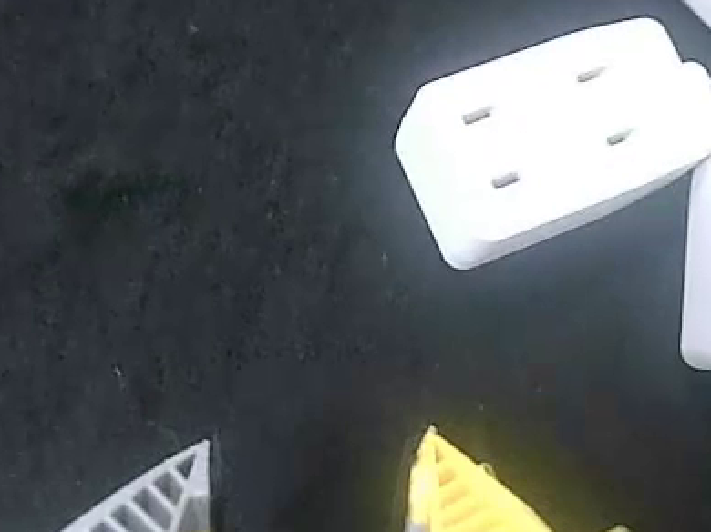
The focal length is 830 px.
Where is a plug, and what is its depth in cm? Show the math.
Position in the image: (535, 143)
Edges: (415, 189), (707, 75)
Apparent size = √((707 − 415)² + (189 − 75)²) = 313 px
Physical size ≈ 5.2 cm
Distance from the camera = focal length × physical size ÷ apparent size = 830 × 5.2 ÷ 313 = 13.8 cm
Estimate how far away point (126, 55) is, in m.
0.159
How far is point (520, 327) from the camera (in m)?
0.152
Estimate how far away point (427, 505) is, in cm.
10.7
